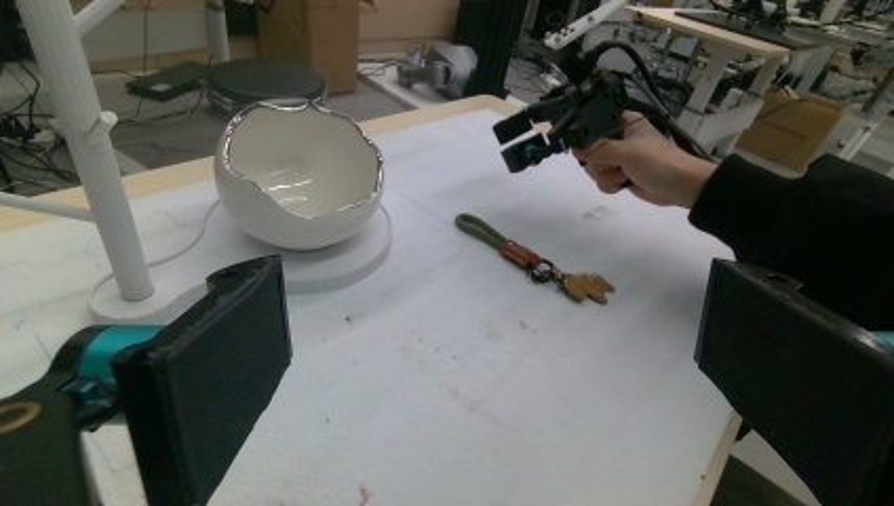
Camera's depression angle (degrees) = 38
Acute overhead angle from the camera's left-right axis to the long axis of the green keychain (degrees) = 32
